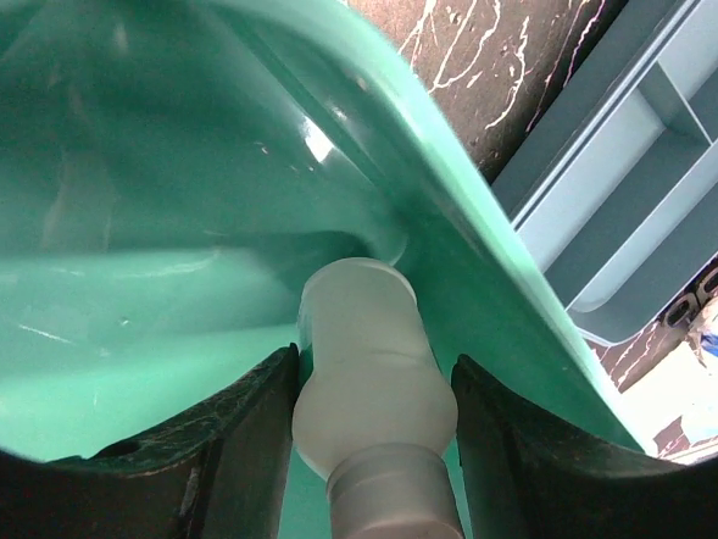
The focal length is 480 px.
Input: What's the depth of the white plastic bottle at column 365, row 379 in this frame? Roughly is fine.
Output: Estimated at 112 millimetres.
